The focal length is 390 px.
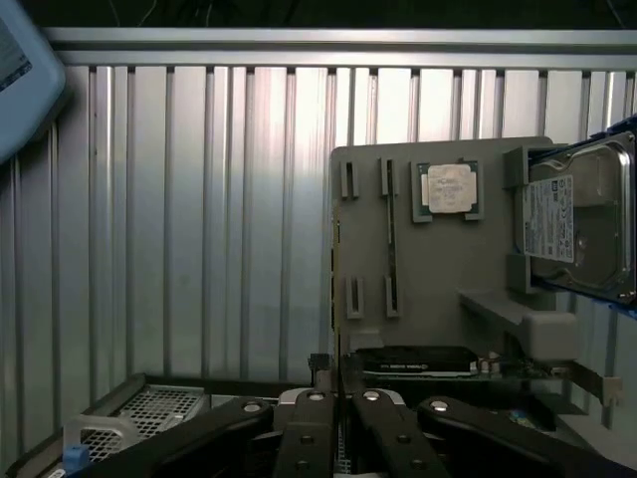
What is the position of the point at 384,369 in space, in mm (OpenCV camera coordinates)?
(53, 99, 306)

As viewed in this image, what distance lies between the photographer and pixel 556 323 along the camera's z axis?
0.768 ft

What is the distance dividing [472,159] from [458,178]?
2.2 centimetres

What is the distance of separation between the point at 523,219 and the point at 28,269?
484 millimetres

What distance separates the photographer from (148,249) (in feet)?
1.287

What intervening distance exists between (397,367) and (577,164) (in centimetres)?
19.3

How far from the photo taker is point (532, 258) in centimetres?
32.7

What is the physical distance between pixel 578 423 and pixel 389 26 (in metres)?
1.151

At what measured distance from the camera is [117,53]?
38.7 centimetres

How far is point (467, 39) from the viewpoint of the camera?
36.7cm

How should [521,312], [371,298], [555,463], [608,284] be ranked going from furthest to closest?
[371,298] → [521,312] → [608,284] → [555,463]

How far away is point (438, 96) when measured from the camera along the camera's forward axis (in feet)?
1.222

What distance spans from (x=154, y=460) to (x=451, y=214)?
1.105 ft

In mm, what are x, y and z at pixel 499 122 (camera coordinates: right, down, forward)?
(173, -115, 371)

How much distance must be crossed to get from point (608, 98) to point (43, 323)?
60.1 cm

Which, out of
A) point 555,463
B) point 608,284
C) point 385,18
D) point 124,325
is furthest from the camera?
point 385,18

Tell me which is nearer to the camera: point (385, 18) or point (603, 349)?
point (603, 349)

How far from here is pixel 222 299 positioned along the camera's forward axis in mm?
390

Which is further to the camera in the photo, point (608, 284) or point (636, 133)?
point (608, 284)

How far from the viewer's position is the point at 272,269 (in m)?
0.386

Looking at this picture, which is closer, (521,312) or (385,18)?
(521,312)

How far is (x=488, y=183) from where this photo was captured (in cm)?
36.4

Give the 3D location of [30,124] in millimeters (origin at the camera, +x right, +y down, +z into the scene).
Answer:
(-263, -109, 355)
